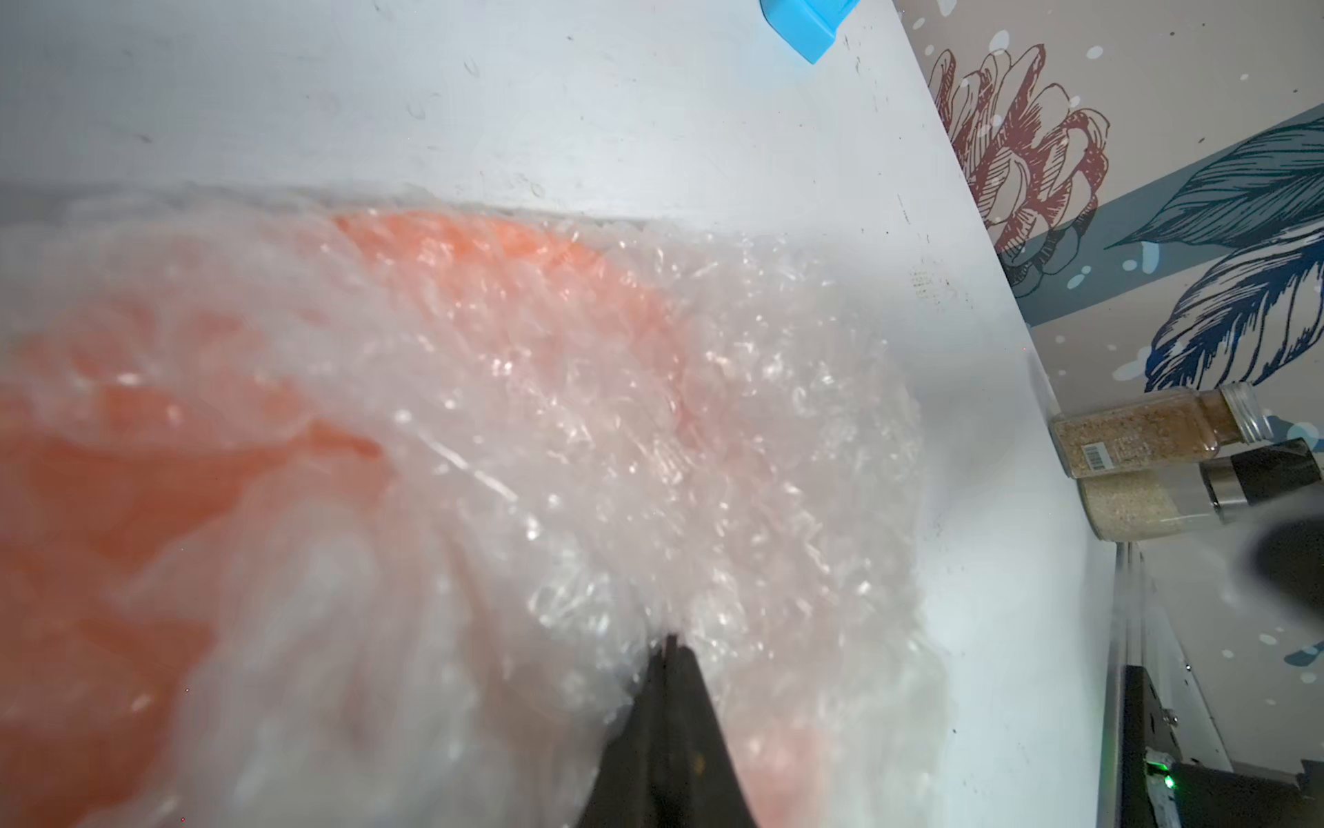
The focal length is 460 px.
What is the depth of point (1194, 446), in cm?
34.4
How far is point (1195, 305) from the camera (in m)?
0.440
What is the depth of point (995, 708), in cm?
21.1
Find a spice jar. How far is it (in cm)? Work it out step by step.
Position in the image: (1169, 429)
Opposite edges: (1154, 395), (1167, 464)
Size in the image = sqrt((1167 - 1154)^2 + (464 - 395)^2) = 70 px
Physical size ≈ 5.1 cm
Depth = focal length * physical size / size in the image = 460 * 5.1 / 70 = 33.5 cm
